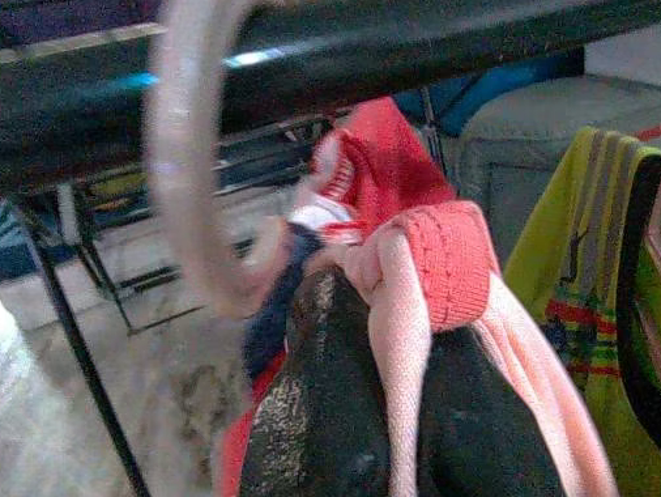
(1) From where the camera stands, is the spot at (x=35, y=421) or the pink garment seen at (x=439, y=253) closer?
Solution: The nearer one is the pink garment seen at (x=439, y=253).
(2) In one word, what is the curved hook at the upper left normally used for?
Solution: Hanging
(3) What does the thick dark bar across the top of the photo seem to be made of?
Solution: Shiny metal or plastic
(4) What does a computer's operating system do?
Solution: It manages the computer's hardware and lets other programs run.
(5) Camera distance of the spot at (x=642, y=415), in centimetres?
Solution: Looks like 24.2 cm.
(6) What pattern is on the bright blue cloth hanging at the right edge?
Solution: It's yellow-green, with stripes
